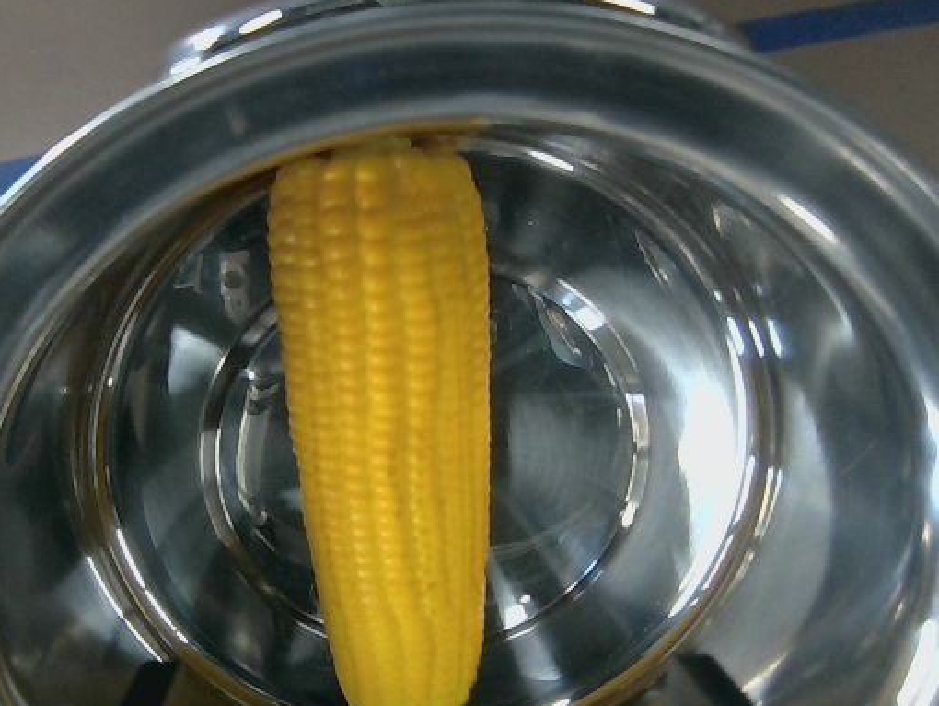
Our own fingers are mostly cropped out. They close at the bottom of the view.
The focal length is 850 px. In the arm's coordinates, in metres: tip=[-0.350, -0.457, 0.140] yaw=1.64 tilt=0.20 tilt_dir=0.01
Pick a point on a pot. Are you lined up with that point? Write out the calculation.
Pot: at (715, 249)
Going straight down, the gripper lands at: (407, 547)
Gap right in the image ≈ 0.078 m
Gap up in the image ≈ 0.068 m
Image right, in the arm's axes = (cos(yaw), sin(yaw)) = (cos(1.64), sin(1.64)) = (-0.069, 0.998)
Image up, in the arm's axes = (-sin(yaw), cos(yaw)) = (-0.998, -0.069)
Move = gap right · image right + gap up · image up = 0.078 · (-0.069, 0.998) + 0.068 · (-0.998, -0.069) = (-0.073, 0.073) m
Goal = tip + move = (-0.350, -0.457) + (-0.073, 0.073) = (-0.423, -0.384) m
Length of the move = √((-0.073)² + 0.073²) = 0.103 m
Lined up (within 0.02 m)? 0.103 ≥ 0.02, so no
